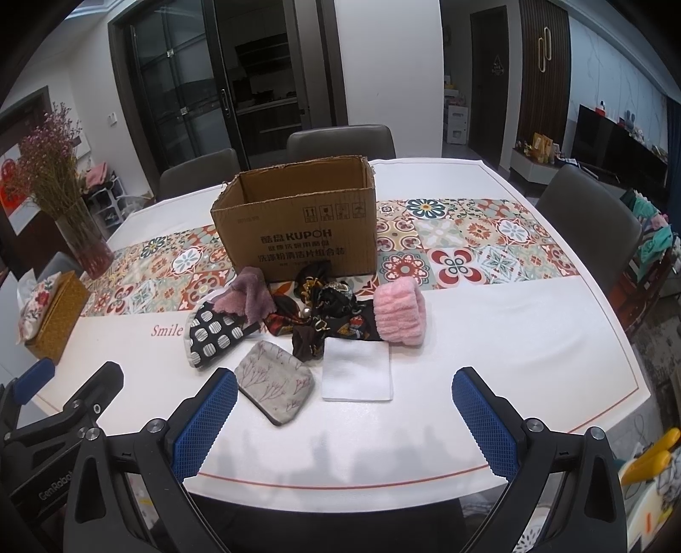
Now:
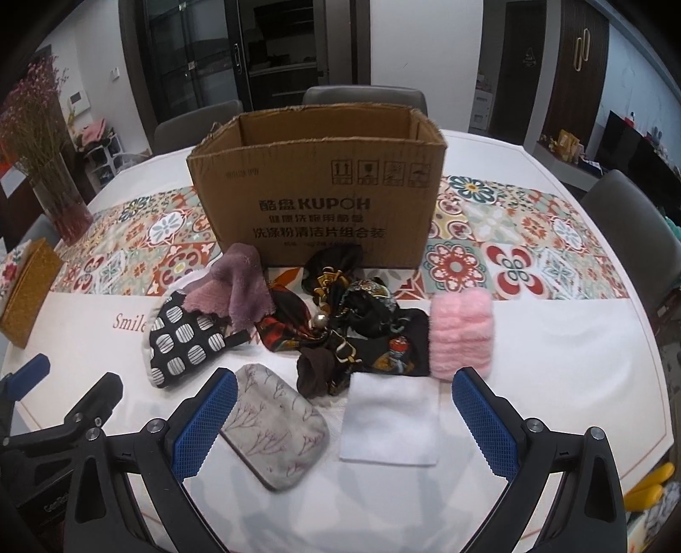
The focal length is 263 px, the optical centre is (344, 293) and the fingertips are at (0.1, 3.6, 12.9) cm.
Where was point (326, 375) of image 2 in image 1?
[309, 340]
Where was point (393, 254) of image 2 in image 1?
[353, 264]
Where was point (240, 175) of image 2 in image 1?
[247, 220]
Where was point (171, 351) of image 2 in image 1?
[206, 339]
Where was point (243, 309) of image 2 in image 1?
[255, 309]
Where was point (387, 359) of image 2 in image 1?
[347, 327]
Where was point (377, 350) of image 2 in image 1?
[341, 323]
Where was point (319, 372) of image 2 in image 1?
[305, 339]
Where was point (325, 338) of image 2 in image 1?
[310, 322]
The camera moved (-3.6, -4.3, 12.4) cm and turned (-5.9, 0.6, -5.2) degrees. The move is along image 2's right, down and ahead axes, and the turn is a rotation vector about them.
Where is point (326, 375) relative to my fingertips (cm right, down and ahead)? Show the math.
Match in image 1: (309, 340)
Lens distortion: small
Corrected for the turn = (309, 340) rotated by (5.9, -0.6, 5.2) degrees = (304, 309)
Disparity in y = 309 - 375 = -66 px
Pixels from centre = 309 - 293 = 16 px
Depth = (focal length × move down - pixels from centre × move ahead) / disparity = (263 × (-4.3) - 16 × 12.4) / (-66) = (-1130.9 - 198.4) / (-66) = -1329.3 / (-66) = 20.1 cm
Right of the camera ≈ -1.4 cm
Down from the camera ≈ 6.5 cm
From the fingertips = (right, down, depth) - fingertips = (-1.4, 6.5, 20.1) - (0.1, 3.6, 12.9) = (-1.5, 2.9, 7.2) cm
Would the fingertips close on that exact spot? no
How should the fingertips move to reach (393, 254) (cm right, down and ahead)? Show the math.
Match in image 1: (353, 264)
Lens distortion: small
Corrected for the turn = (353, 264) rotated by (5.9, -0.6, 5.2) degrees = (354, 237)
Disparity in x = 354 - 393 = -39 px
Pixels from centre = 354 - 344 = 10 px
Depth = (focal length × move right - pixels from centre × move ahead) / disparity = (263 × (-3.6) - 10 × 12.4) / (-39) = (-946.8 - 124) / (-39) = -1070.8 / (-39) = 27.5 cm
Right of the camera ≈ 5.2 cm
Down from the camera ≈ -4.2 cm
From the fingertips = (right, down, depth) - fingertips = (5.2, -4.2, 27.5) - (0.1, 3.6, 12.9) = (5.1, -7.8, 14.6) cm
Would the fingertips close on that exact spot? no
